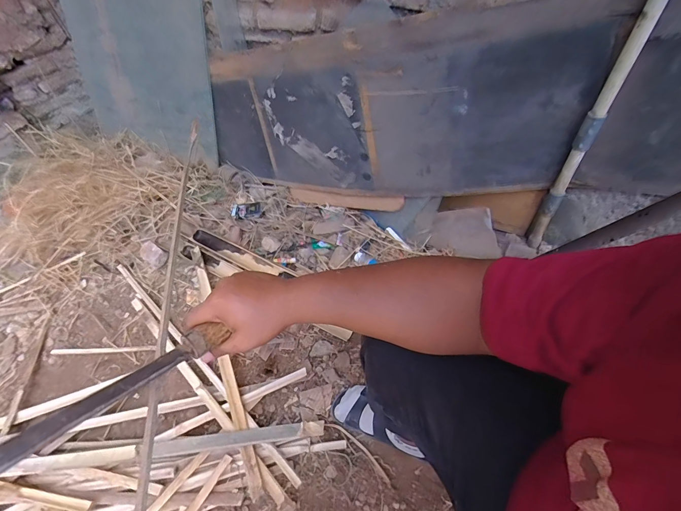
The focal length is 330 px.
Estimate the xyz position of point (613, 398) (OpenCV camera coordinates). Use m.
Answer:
(0.202, 0.106, 0.242)

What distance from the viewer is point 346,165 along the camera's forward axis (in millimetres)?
1009

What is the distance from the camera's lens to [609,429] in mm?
242

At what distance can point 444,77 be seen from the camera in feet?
2.506

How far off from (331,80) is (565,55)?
0.544 m

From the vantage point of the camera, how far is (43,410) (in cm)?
86.3

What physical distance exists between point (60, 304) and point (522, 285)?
4.328 ft

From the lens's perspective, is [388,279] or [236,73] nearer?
[388,279]

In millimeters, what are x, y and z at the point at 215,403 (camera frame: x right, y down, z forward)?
(-304, 360, 797)

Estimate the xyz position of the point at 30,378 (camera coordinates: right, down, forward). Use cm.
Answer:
(-86.6, 34.2, 91.2)

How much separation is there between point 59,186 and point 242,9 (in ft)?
2.902

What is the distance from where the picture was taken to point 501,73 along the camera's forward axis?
76.1 centimetres

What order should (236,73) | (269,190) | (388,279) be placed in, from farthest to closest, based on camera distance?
(269,190) > (236,73) > (388,279)

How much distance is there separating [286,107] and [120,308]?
2.736 feet

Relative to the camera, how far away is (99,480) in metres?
0.706

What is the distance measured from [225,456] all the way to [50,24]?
1.865 m

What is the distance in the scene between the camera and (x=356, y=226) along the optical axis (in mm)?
1101

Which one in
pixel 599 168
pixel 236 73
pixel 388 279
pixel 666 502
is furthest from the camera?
pixel 236 73

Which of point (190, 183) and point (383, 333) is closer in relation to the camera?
point (383, 333)

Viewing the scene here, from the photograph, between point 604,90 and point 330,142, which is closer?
point 604,90

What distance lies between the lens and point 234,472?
0.716 m

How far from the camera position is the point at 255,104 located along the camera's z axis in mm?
1092

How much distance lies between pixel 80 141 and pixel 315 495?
5.243 ft
